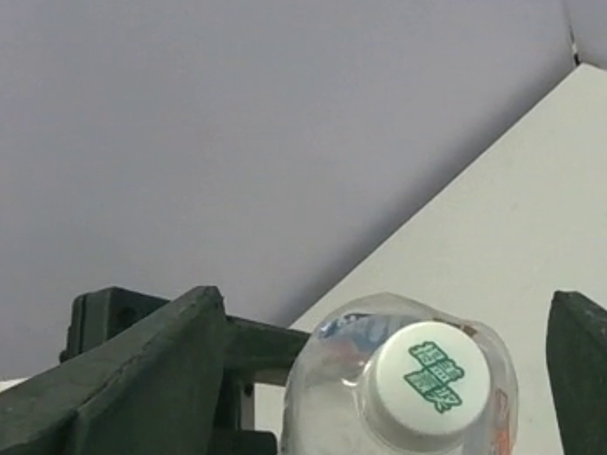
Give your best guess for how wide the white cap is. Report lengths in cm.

3.4

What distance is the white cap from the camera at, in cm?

19.5

